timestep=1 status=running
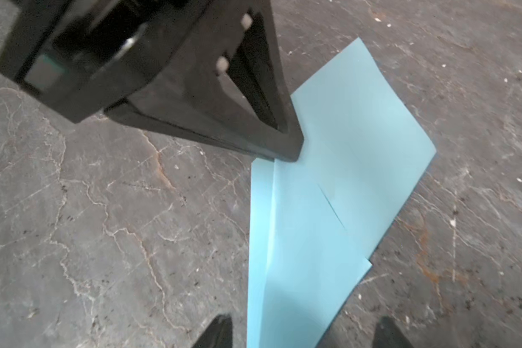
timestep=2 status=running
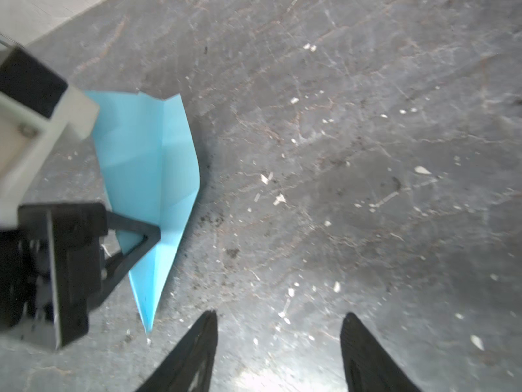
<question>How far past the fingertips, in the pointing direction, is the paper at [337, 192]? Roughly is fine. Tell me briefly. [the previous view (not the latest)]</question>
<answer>3 inches more.</answer>
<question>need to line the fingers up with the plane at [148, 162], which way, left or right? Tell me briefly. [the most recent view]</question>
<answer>Left, I think.</answer>
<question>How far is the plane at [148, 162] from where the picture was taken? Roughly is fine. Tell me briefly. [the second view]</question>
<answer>That's 8 inches.</answer>
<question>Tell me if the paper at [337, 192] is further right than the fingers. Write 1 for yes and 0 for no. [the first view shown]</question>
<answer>1</answer>
